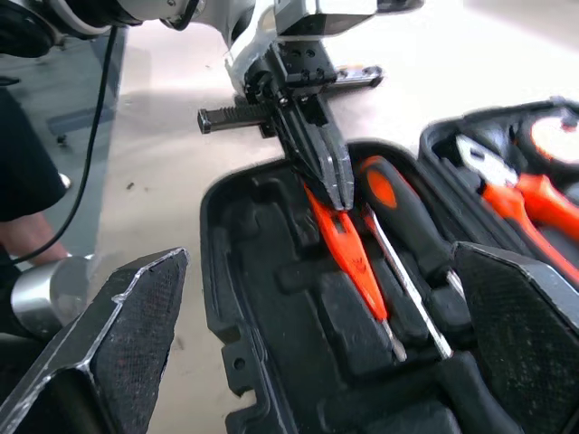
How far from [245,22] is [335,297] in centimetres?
19.8

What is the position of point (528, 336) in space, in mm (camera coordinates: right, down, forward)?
(47, 23, 68)

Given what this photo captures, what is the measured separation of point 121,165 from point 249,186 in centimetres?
12.7

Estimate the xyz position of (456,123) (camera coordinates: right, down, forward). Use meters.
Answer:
(0.117, -0.063, 0.241)

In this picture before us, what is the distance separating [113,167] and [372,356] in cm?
24.3

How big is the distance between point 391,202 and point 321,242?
0.047m

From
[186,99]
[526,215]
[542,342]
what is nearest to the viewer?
[542,342]

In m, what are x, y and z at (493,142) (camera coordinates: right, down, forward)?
(0.137, -0.048, 0.232)

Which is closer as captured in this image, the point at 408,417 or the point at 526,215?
the point at 408,417

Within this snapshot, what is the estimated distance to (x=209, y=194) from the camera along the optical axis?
0.213 metres

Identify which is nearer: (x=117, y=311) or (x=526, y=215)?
(x=117, y=311)

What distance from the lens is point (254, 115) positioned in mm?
228

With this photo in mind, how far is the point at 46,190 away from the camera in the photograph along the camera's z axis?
2.630ft

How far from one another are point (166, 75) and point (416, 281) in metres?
0.334

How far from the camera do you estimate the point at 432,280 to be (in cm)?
18.1

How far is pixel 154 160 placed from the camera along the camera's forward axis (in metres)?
0.288

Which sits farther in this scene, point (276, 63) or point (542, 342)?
point (276, 63)

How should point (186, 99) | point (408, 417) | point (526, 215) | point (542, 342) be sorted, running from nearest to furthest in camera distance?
point (542, 342), point (408, 417), point (526, 215), point (186, 99)

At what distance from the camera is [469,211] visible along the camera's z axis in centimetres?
19.7

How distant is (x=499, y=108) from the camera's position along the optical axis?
244mm

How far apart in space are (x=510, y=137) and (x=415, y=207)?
104 mm

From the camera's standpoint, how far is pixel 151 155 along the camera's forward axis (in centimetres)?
29.3

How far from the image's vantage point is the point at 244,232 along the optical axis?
21.9 centimetres
